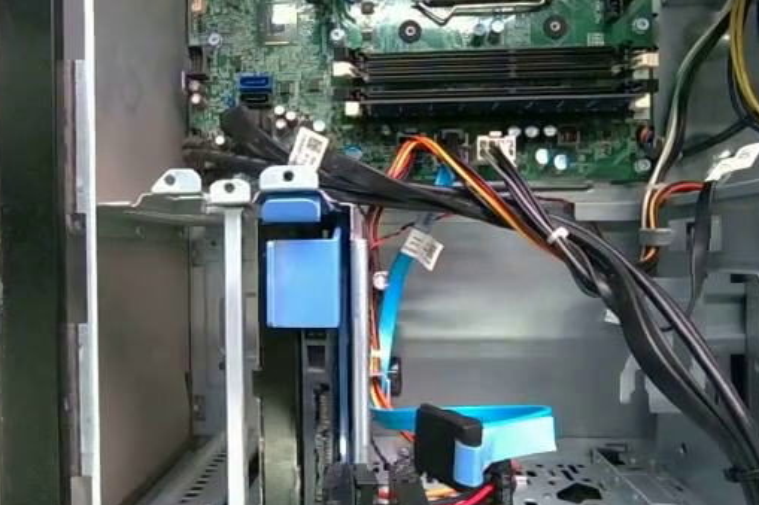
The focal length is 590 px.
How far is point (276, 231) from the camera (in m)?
0.18
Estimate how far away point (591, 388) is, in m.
0.32
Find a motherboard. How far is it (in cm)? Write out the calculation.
Pixel: (474, 20)
Endpoints: (190, 37), (653, 37)
Apparent span = 653 − 190 = 463 px
Physical span ≈ 24.4 cm
Depth = focal length × physical span / apparent span = 590 × 24.4 / 463 = 31.1 cm
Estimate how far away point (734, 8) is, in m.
0.28
